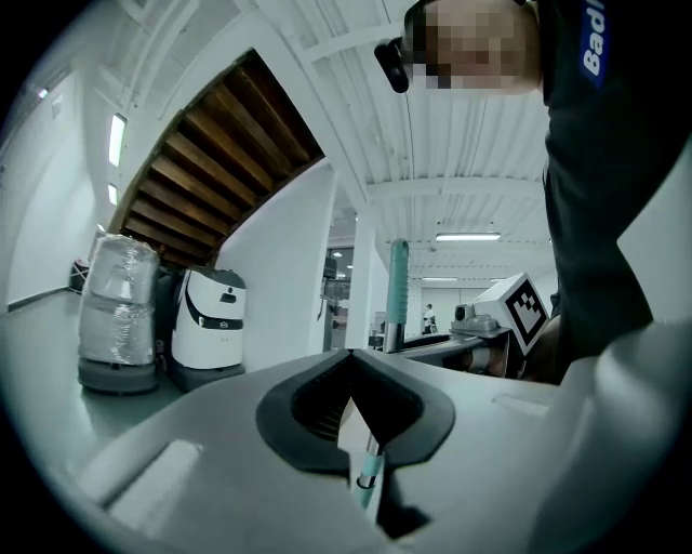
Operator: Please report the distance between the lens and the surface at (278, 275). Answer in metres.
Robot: 1.46 meters
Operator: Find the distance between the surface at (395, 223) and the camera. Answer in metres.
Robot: 2.92 meters
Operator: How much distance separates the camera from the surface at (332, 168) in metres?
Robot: 1.64 meters
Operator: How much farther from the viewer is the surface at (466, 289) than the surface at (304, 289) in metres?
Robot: 3.35 meters
